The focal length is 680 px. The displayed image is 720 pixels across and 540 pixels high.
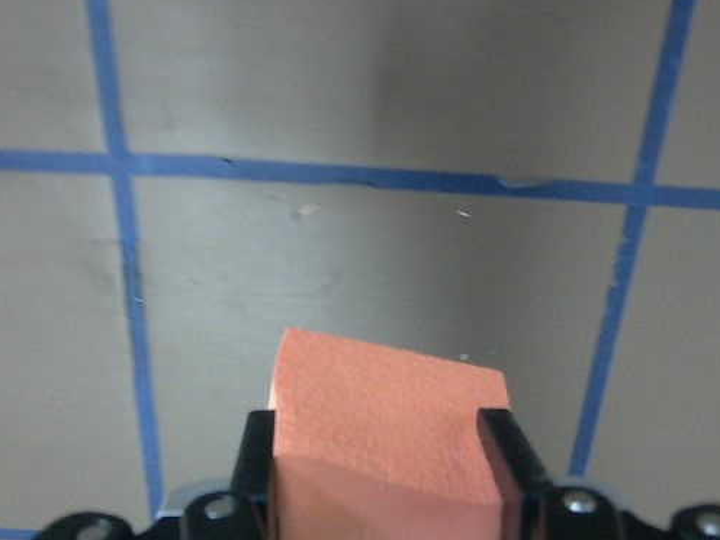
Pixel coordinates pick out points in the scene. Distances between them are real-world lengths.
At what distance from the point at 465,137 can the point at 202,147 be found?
0.386 feet

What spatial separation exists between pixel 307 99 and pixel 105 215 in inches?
4.39

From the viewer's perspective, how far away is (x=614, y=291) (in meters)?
0.336

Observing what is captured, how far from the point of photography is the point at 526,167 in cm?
30.9

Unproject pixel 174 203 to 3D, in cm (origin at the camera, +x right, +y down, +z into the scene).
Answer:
(-8.7, -3.1, 31.6)

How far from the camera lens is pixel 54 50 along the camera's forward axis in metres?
0.286

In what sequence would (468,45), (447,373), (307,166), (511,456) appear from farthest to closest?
(307,166), (468,45), (447,373), (511,456)

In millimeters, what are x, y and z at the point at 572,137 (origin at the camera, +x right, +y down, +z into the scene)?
(93, -59, 303)

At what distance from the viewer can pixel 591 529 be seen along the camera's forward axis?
102 millimetres

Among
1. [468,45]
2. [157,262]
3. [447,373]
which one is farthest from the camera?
[157,262]

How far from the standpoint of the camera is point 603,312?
13.41 inches

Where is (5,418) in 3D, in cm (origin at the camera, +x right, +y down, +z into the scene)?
(-19.7, 8.3, 36.9)

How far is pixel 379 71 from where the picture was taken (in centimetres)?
29.1

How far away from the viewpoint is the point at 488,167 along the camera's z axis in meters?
0.309

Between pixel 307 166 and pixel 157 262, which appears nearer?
pixel 307 166

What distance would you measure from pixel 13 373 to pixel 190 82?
18.8 centimetres

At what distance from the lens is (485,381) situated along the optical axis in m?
0.172

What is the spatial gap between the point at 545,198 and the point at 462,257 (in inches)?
1.84

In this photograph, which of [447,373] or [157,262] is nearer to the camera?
[447,373]

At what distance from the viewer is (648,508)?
1.297 feet

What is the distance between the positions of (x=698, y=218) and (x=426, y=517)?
0.244 meters

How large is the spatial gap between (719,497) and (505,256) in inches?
7.89

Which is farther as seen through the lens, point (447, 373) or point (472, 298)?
point (472, 298)
